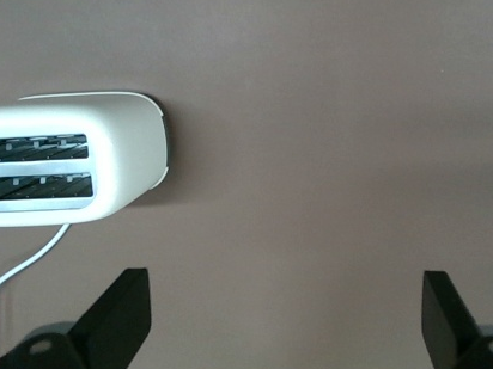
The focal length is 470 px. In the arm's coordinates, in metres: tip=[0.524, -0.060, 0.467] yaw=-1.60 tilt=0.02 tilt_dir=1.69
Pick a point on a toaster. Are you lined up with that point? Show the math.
Toaster: pixel (48, 161)
Where the gripper would land: (314, 137)
Error right in the picture ≈ -0.286 m
Error up in the picture ≈ -0.003 m
Picture right, in the arm's axes = (cos(yaw), sin(yaw)) = (cos(-1.60), sin(-1.60)) = (-0.029, -1.000)
Picture up, in the arm's axes = (-sin(yaw), cos(yaw)) = (1.000, -0.029)
Move = error right * picture right + error up * picture up = -0.286 * (-0.029, -1.000) + (-0.003) * (1.000, -0.029) = (0.005, 0.286) m
New position = tip + move = (0.524, -0.060) + (0.005, 0.286) = (0.529, 0.226) m
Distance to move = sqrt(0.005^2 + 0.286^2) = 0.286 m
Lined up (within 0.02 m)? 0.286 >= 0.02, so no
